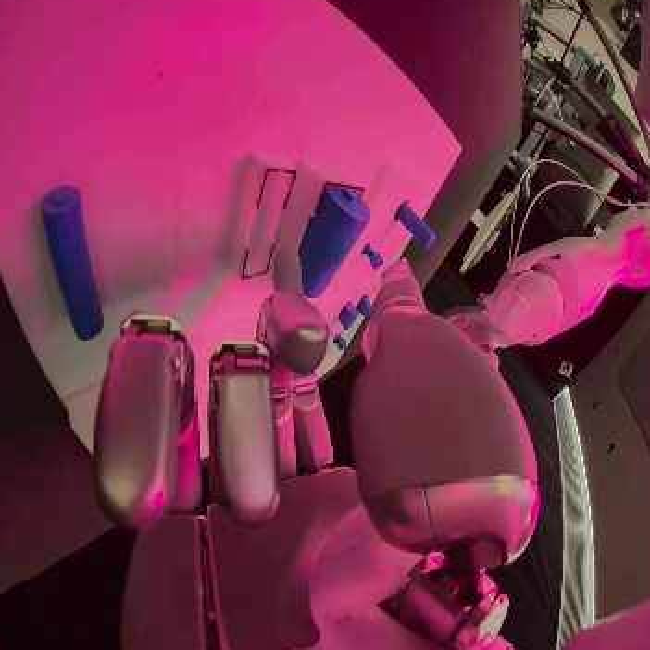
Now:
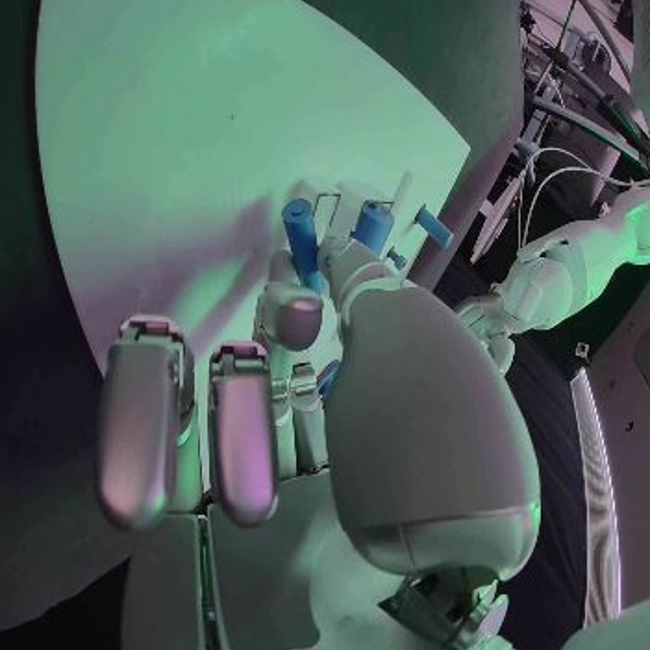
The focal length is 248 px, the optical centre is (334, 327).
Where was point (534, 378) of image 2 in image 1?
[516, 393]
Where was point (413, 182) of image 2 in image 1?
[393, 174]
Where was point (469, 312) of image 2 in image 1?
[454, 322]
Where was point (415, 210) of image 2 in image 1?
[396, 205]
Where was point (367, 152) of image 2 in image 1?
[336, 131]
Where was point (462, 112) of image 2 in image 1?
[453, 106]
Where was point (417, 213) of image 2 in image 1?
[398, 209]
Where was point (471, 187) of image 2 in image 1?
[461, 193]
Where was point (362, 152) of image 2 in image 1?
[329, 130]
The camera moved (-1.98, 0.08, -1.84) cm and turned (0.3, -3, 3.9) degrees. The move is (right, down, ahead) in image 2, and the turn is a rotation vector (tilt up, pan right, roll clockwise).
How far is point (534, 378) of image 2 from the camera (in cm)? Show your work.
Same point in image 1: (516, 393)
Lens distortion: too large to triangulate
Depth by eye: about 183.1 cm
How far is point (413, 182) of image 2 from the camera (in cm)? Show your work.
Same point in image 1: (393, 174)
Lens distortion: too large to triangulate
Depth by eye: about 20.6 cm
